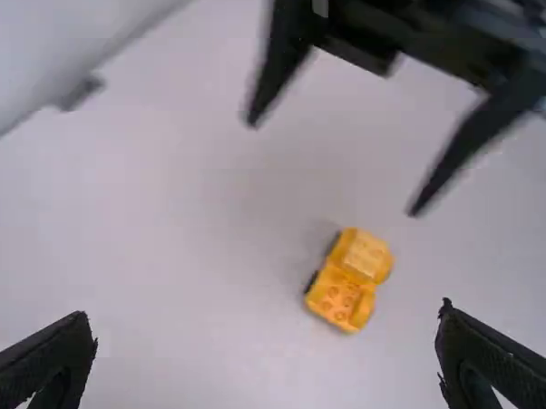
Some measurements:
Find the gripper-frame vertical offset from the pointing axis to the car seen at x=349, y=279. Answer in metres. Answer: 0.141 m down
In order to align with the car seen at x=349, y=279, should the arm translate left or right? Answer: Right
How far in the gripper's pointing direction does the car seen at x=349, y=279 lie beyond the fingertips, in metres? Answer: 0.197 m
